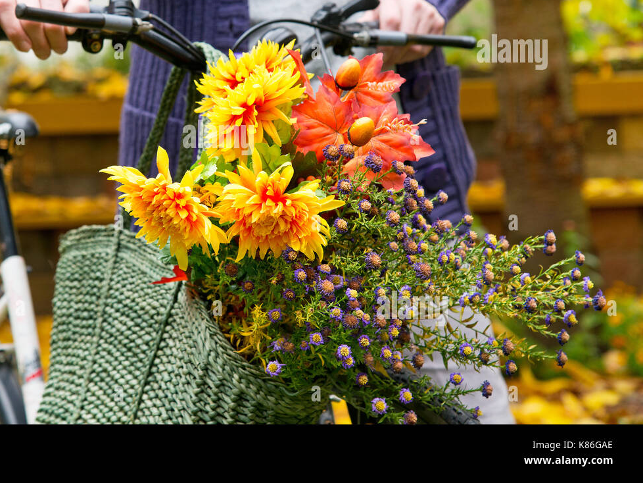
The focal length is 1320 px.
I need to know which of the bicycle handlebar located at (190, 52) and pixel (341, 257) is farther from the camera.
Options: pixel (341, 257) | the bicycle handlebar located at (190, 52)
the bicycle handlebar located at (190, 52)
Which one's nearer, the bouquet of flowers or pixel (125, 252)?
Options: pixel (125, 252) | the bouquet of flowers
the bouquet of flowers
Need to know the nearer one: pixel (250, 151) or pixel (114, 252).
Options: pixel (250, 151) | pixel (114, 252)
pixel (250, 151)
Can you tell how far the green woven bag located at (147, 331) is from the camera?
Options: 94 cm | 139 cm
139 cm
